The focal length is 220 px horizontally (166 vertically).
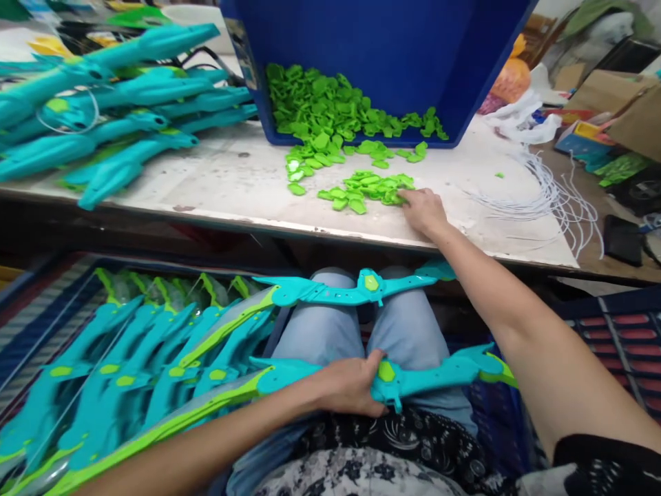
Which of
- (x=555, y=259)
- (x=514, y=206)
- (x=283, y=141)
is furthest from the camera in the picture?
(x=283, y=141)

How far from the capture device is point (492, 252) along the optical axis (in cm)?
35.2

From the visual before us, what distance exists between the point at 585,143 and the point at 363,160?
0.657 metres

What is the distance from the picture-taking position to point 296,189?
44.4 cm

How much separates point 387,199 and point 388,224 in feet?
0.236

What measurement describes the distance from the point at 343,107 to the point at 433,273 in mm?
540

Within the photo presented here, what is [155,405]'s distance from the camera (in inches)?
23.49

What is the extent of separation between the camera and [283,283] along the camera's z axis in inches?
17.42

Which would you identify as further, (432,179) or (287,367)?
(432,179)

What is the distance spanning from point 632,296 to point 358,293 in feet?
1.730

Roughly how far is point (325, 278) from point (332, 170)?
11.84 inches

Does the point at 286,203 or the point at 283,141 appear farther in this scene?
the point at 283,141

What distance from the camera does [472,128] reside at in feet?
1.937

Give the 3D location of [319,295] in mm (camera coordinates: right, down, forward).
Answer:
(-17, 115, 412)

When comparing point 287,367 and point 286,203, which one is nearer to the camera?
point 287,367

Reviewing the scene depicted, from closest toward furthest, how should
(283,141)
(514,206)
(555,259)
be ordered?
(555,259) < (514,206) < (283,141)

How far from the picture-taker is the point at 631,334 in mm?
271

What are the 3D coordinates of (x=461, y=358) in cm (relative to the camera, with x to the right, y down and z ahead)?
(22.1, 25.0, 33.3)

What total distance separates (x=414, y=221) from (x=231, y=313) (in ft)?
1.255

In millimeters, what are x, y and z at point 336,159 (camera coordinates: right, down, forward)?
(16, -258, 495)

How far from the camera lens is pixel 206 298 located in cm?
79.4

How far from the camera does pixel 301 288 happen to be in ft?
1.387

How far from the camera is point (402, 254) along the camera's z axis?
1.132 meters
